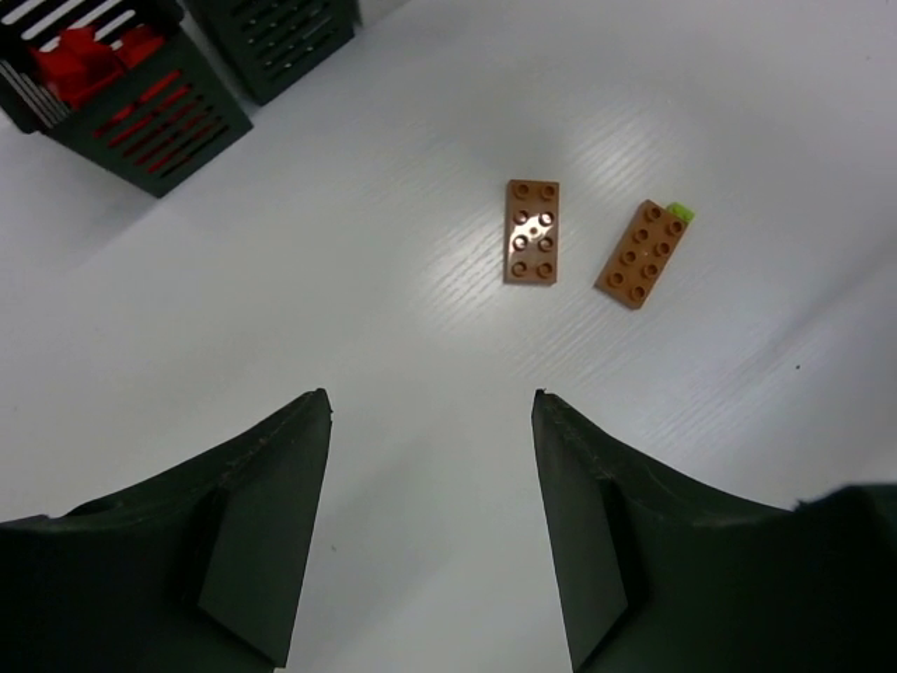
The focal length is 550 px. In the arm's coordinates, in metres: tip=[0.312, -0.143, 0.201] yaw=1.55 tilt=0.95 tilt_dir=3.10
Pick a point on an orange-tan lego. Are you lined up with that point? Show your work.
Orange-tan lego: pixel (530, 220)
Spot straight below the gripper: (429, 392)
Error right in the image ≈ 0.063 m
Error up in the image ≈ 0.105 m
Image right, in the arm's axes = (cos(yaw), sin(yaw)) = (cos(1.55), sin(1.55)) = (0.021, 1.000)
Image up, in the arm's axes = (-sin(yaw), cos(yaw)) = (-1.000, 0.021)
Move = error right * image right + error up * image up = 0.063 * (0.021, 1.000) + 0.105 * (-1.000, 0.021) = (-0.104, 0.065) m
Target = tip + move = (0.312, -0.143) + (-0.104, 0.065) = (0.208, -0.078) m
Distance to move = sqrt((-0.104)^2 + 0.065^2) = 0.123 m
Lined up (within 0.02 m)? 0.123 >= 0.02, so no
